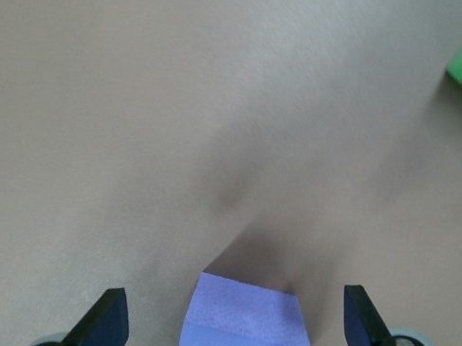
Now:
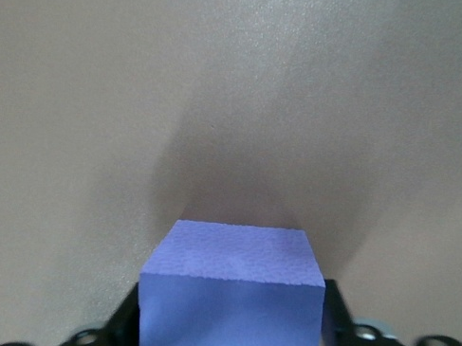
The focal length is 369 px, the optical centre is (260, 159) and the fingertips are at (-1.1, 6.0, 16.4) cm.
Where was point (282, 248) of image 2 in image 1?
[281, 312]
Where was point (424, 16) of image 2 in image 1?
[414, 154]
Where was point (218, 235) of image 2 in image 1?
[234, 292]
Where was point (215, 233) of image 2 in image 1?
[231, 290]
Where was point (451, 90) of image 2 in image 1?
[424, 209]
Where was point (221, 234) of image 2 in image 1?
[236, 292]
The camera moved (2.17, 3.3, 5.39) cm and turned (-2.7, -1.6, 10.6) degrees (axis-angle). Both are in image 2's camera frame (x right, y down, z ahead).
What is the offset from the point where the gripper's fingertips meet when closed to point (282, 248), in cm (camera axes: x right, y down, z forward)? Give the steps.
Match in image 1: (281, 312)
Lens distortion: small
Without the rotation = (281, 312) rotated by (2.7, 1.6, -10.6) degrees = (317, 285)
Disparity in y = 285 - 248 = 37 px
Pixels from centre = 285 - 159 = 126 px
Depth = (focal length * move down - pixels from centre * move ahead) / disparity = (369 * 3.3 - 126 * 5.39) / 37 = (1217.7 - 679.14) / 37 = 538.56 / 37 = 14.6 cm
Right of the camera = (x - centre x) * depth / focal length = (282 - 260) * 14.6 / 369 = 0.9 cm
Down from the camera = (y - centre y) * depth / focal length = (248 - 159) * 14.6 / 369 = 3.5 cm
From the fingertips = (right, down, depth) - fingertips = (0.9, 3.5, 14.6) - (-1.1, 6.0, 16.4) = (2.0, -2.5, -1.8) cm
Is that point where the fingertips would close? no
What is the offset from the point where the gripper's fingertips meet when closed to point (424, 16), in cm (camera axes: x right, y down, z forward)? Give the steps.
Match in image 1: (414, 154)
Lens distortion: small
Without the rotation = (414, 154) rotated by (2.7, 1.6, -10.6) degrees = (422, 107)
Disparity in y = 107 - 16 = 91 px
Pixels from centre = 107 - 159 = -52 px
Depth = (focal length * move down - pixels from centre * move ahead) / disparity = (369 * 3.3 - (-52) * 5.39) / 91 = (1217.7 - (-280.28)) / 91 = 1497.98 / 91 = 16.5 cm
Right of the camera = (x - centre x) * depth / focal length = (424 - 260) * 16.5 / 369 = 7.3 cm
Down from the camera = (y - centre y) * depth / focal length = (16 - 159) * 16.5 / 369 = -6.4 cm
From the fingertips = (right, down, depth) - fingertips = (7.3, -6.4, 16.5) - (-1.1, 6.0, 16.4) = (8.4, -12.4, 0.1) cm
Is that point where the fingertips would close? no
